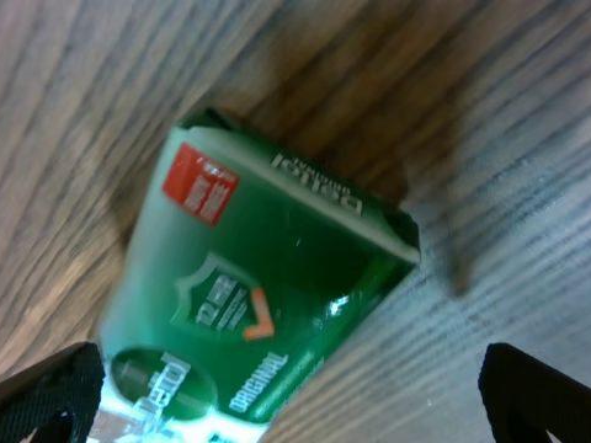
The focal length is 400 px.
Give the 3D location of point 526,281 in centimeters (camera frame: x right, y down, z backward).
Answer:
(6.1, 1.6, -10.6)

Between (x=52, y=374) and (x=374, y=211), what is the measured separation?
2.86 inches

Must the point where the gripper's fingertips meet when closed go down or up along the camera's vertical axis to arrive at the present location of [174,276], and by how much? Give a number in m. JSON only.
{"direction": "up", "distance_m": 0.023}

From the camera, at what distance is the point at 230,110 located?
92 millimetres

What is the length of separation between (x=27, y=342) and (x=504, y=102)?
6.50 inches

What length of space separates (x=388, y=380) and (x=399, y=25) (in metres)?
0.10

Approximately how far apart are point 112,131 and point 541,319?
4.90 inches

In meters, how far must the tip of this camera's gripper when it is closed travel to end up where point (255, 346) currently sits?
0.01

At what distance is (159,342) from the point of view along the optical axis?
0.09 m

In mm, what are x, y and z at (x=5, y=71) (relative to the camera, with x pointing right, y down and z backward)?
(-70, -36, -94)

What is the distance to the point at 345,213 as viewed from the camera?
0.08m

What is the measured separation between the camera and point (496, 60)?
0.08 metres

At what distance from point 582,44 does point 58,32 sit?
111mm

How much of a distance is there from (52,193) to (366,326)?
0.319 ft

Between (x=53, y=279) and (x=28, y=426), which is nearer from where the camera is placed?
(x=28, y=426)

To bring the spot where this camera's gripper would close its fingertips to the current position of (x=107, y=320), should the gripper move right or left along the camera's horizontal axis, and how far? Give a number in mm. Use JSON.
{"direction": "left", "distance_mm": 44}

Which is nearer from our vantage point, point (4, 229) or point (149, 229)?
point (149, 229)

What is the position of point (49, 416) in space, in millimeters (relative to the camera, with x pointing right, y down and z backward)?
(-48, 38, -76)

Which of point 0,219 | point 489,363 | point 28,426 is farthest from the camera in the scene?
point 0,219

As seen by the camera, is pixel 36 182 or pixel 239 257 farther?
pixel 36 182

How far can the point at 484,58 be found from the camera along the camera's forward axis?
0.08 metres

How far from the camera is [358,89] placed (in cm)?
8.7

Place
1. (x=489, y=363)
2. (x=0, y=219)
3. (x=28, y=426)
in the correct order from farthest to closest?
(x=0, y=219) → (x=489, y=363) → (x=28, y=426)

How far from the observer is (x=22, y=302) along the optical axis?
0.13 m

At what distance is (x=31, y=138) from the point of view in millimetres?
101

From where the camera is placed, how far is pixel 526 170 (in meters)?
0.09

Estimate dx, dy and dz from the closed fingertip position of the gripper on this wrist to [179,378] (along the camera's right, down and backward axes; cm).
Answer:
(-2.5, 0.3, 0.0)
